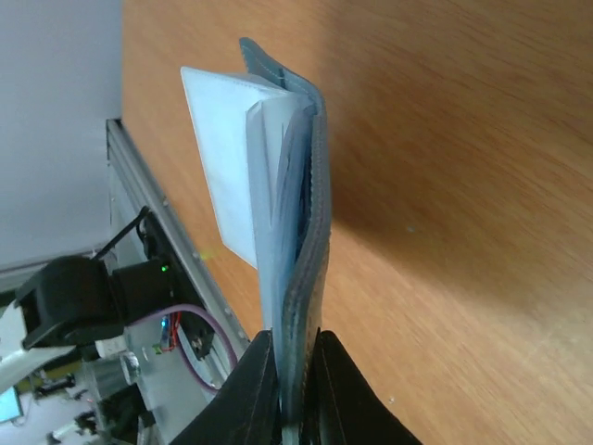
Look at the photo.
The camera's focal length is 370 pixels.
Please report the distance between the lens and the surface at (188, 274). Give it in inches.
Roughly 15.5 inches.
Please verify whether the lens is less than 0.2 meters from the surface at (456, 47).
Yes.
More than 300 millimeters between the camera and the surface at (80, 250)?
Yes.
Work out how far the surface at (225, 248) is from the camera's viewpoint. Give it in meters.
Roughly 0.327 meters.
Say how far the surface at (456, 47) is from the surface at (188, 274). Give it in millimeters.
Roughly 337 millimeters.
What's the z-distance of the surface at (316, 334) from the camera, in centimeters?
Roughly 8.1 centimeters.
